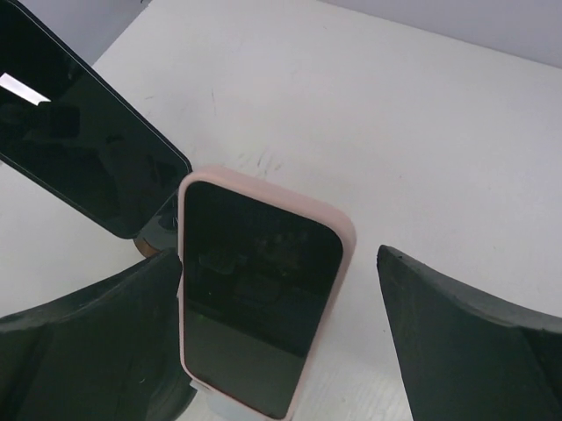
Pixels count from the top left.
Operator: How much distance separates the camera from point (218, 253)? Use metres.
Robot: 0.15 metres.
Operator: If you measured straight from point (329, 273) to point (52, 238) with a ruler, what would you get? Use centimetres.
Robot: 32 centimetres.
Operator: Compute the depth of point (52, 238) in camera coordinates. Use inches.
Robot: 13 inches.
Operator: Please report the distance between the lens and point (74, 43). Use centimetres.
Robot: 47 centimetres.
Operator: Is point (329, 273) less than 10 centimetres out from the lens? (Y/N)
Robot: N.
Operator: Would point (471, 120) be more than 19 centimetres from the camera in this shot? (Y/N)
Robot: Y.
